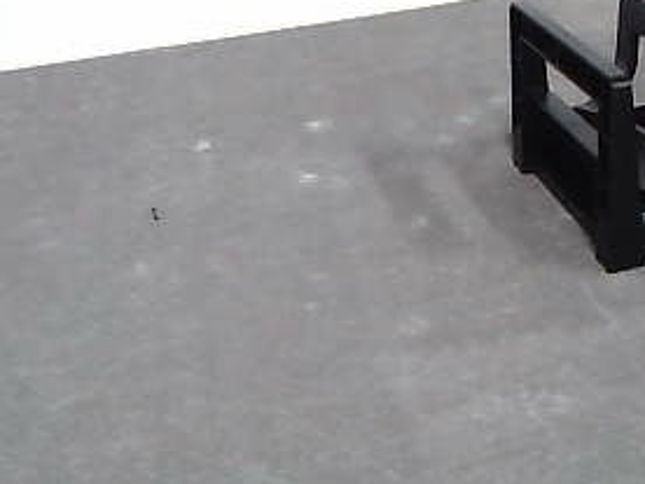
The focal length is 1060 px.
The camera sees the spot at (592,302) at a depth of 403mm.
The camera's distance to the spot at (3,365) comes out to 417mm.
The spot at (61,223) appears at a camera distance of 530mm.
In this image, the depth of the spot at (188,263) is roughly 476mm.
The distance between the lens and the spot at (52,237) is 514mm.
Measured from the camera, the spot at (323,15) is 794mm away.
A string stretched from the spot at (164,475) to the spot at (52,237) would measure 201mm.
